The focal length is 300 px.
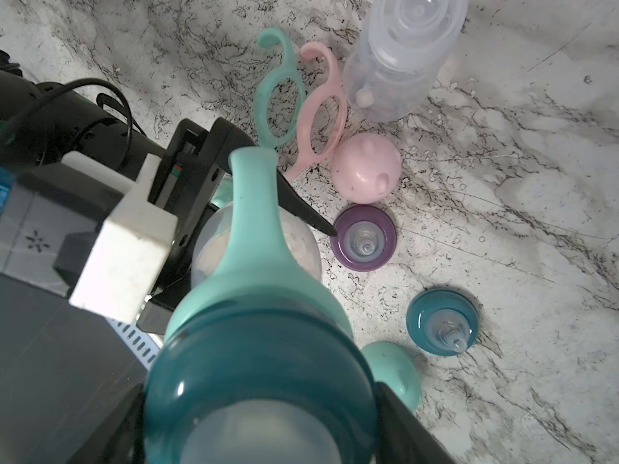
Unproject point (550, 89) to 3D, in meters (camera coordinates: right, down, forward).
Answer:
(0.216, -0.122, 0.318)

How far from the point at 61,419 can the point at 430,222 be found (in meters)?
0.586

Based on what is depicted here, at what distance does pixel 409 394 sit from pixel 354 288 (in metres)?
0.108

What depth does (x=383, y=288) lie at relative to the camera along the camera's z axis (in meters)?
0.356

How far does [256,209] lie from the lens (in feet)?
0.337

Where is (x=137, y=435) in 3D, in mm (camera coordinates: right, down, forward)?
(-44, 49, 72)

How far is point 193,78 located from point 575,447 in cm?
55.3

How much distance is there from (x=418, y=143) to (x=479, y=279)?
146 mm

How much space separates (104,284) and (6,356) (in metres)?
0.556

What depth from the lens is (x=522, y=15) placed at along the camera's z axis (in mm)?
310

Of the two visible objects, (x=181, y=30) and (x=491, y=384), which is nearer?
(x=181, y=30)

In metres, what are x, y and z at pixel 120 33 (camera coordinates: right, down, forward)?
(-0.230, -0.225, 0.334)

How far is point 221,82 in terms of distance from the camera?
0.335 meters

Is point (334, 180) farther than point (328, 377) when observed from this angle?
Yes

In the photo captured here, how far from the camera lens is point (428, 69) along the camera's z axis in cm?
20.8

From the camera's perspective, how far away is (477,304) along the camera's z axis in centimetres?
35.1

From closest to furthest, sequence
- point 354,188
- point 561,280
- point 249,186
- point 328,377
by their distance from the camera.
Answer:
point 328,377
point 249,186
point 354,188
point 561,280

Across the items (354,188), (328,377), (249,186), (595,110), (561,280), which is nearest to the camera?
(328,377)

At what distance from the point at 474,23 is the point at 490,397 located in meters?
0.355

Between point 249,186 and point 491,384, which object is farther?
point 491,384

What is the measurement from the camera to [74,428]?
415 millimetres

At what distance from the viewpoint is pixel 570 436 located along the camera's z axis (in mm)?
363

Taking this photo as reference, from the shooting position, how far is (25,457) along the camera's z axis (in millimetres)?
433
